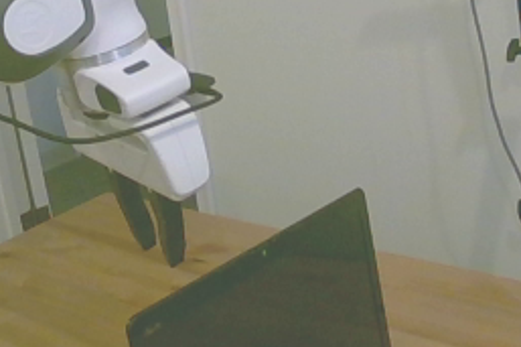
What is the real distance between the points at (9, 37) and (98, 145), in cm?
19.7
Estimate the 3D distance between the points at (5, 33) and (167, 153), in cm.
15.6
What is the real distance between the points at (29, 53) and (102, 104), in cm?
9.0
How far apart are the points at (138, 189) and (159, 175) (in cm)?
12.0
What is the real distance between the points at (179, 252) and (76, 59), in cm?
20.8
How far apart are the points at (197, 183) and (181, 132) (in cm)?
4.5
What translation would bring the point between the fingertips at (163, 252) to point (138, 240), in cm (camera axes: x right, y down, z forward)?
-2.5, -1.0, 1.2
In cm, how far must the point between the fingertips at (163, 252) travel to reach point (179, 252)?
3.8
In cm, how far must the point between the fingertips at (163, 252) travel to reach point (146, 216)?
3.9
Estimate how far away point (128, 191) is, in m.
0.761
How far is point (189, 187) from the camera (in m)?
0.644
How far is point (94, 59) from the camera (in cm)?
64.3
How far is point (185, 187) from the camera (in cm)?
64.2
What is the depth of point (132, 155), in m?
0.681
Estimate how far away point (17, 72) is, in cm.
57.5
